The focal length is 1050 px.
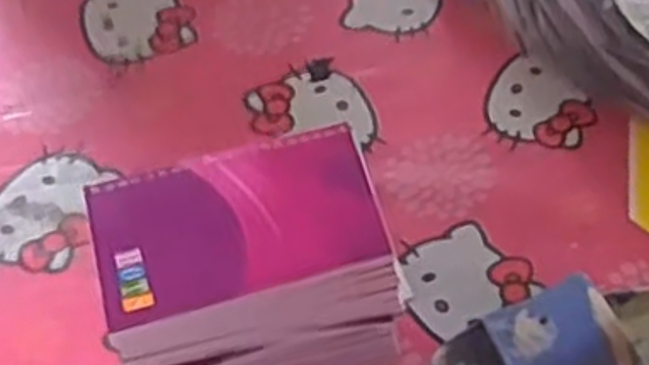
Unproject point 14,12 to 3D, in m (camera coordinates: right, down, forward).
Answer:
(-0.216, -0.120, 0.764)

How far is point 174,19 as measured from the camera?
0.746m

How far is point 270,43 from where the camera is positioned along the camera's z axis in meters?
0.727

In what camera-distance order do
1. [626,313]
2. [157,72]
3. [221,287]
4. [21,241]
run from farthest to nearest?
[157,72] > [21,241] > [626,313] > [221,287]

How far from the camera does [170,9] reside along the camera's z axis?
751mm

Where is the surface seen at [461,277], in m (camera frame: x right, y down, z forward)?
(0.079, 0.055, 0.611)

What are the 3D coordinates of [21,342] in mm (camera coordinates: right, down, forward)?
(-166, 87, 613)

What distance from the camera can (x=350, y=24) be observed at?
0.734 metres

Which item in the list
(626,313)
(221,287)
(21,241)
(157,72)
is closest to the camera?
(221,287)

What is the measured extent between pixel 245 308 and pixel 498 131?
0.249m

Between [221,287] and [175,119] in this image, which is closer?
[221,287]

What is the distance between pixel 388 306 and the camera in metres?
0.516

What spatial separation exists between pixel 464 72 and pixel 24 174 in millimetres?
287

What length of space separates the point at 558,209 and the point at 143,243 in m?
0.259

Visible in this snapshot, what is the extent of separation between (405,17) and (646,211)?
221mm

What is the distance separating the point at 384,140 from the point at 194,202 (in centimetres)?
19.5

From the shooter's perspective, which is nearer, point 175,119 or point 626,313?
point 626,313

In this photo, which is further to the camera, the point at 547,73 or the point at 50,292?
the point at 547,73

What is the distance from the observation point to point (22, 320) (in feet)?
2.039

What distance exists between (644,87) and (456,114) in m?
0.125

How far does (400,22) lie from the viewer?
732mm

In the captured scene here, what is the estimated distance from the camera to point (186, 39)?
0.736 metres

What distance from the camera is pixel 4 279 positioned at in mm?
639
